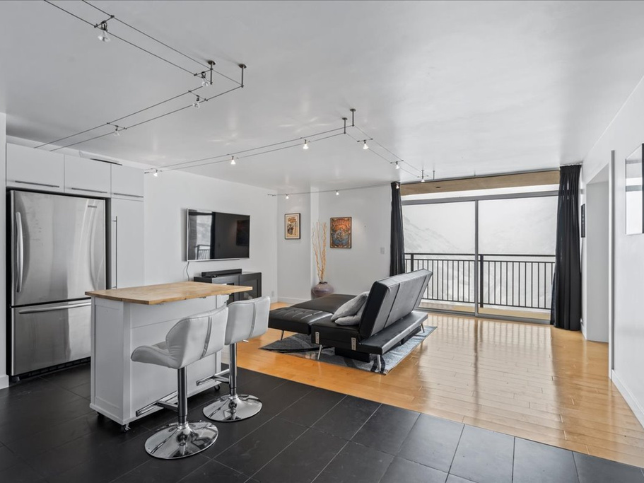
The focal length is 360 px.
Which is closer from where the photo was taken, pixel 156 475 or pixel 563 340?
pixel 156 475

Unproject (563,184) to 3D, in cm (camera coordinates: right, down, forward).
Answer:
(385, -90, 577)

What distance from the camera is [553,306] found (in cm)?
591

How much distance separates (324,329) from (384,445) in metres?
1.77

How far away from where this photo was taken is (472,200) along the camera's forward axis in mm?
6709

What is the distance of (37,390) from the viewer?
10.9 ft

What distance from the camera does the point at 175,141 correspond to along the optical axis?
4236 millimetres

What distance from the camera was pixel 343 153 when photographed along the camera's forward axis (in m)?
4.83

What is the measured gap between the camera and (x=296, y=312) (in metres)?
4.79

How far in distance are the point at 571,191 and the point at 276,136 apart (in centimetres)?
476

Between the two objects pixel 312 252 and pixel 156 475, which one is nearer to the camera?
pixel 156 475

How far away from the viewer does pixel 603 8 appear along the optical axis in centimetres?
189

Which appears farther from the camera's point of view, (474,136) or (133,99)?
(474,136)

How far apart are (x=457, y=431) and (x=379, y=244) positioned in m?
4.92

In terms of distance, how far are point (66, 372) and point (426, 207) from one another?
6.66 meters

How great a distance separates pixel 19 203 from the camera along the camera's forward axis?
11.6 ft

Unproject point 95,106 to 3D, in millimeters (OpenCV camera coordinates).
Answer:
(-2029, -1211, 3169)

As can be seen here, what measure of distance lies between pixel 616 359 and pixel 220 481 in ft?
12.0

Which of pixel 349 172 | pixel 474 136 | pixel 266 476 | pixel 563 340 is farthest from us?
pixel 349 172

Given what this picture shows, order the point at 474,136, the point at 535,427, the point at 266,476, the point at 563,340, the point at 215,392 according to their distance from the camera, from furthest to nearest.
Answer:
1. the point at 563,340
2. the point at 474,136
3. the point at 215,392
4. the point at 535,427
5. the point at 266,476

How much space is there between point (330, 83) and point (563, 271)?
511 centimetres

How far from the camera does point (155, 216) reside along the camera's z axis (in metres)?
5.52

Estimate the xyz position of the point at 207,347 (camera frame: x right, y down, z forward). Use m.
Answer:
(-0.77, 0.71, 2.39)
